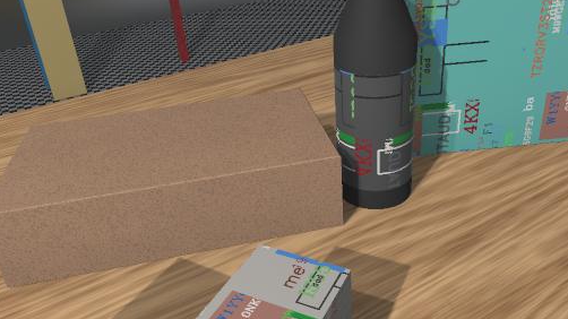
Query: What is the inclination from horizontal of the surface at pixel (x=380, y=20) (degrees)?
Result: 68 deg
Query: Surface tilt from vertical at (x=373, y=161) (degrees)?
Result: 0 deg
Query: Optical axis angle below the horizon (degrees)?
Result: 30 deg
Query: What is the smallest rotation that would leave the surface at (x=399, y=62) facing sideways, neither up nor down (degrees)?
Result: 0 deg
